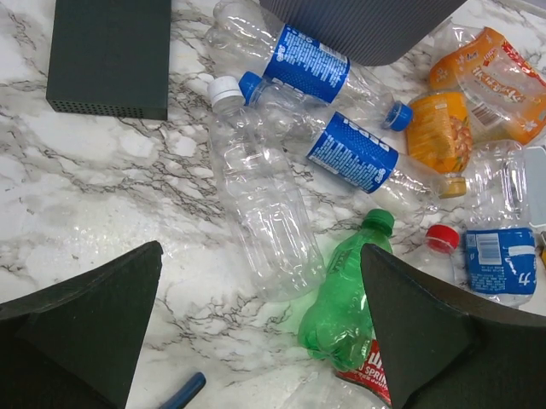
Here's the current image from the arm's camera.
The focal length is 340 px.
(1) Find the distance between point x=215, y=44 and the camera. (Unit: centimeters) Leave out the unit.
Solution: 32.9
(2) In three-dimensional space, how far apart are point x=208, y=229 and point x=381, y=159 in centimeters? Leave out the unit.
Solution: 17.9
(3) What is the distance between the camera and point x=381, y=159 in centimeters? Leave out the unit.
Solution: 31.9
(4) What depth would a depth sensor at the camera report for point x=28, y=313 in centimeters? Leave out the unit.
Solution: 7.1
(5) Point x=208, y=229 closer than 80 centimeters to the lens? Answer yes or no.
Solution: yes
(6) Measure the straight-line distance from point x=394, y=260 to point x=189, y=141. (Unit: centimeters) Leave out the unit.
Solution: 26.4
